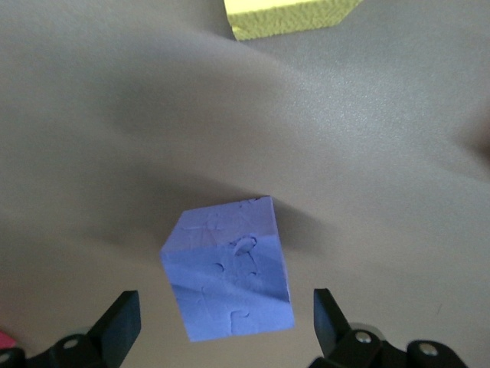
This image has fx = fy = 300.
what depth is the cube at pixel [230, 276] at
Reply in plain English. Answer: The estimated depth of the cube at pixel [230, 276] from the camera is 0.153 m.
alignment move for the cube at pixel [230, 276]? Reply in plain English. Answer: To point right at the cube at pixel [230, 276], I need to shift 0.002 m right and 0.014 m up.
